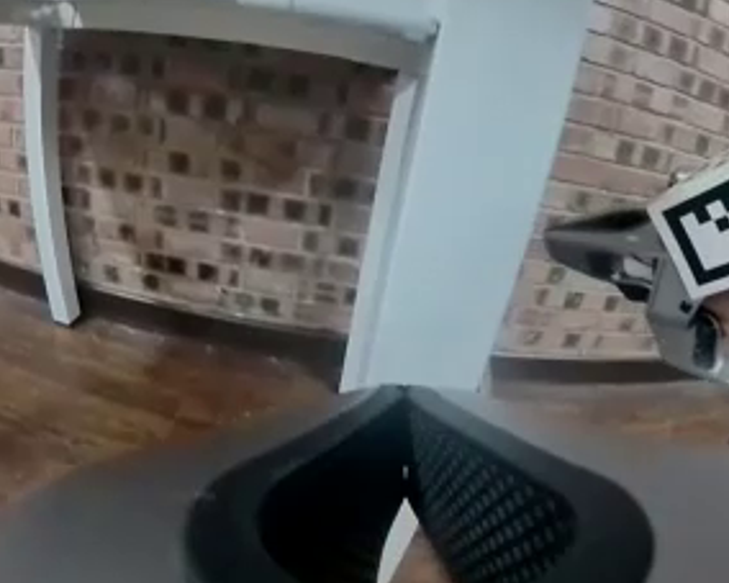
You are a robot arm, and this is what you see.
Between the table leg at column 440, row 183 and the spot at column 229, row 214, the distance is 73 cm.
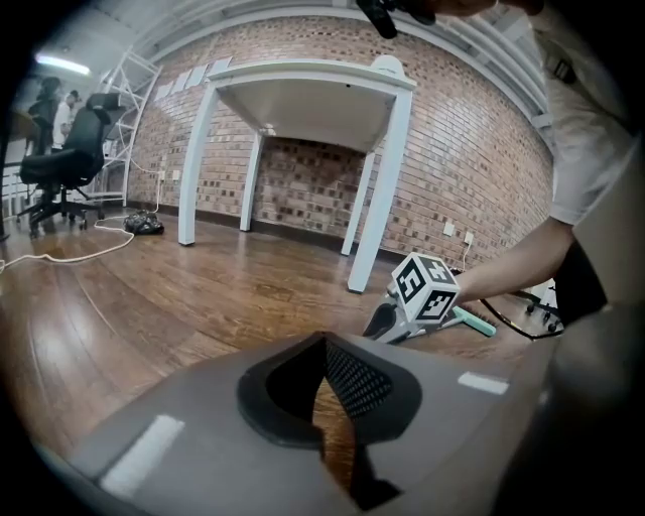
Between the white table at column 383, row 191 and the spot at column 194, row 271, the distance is 61 cm.
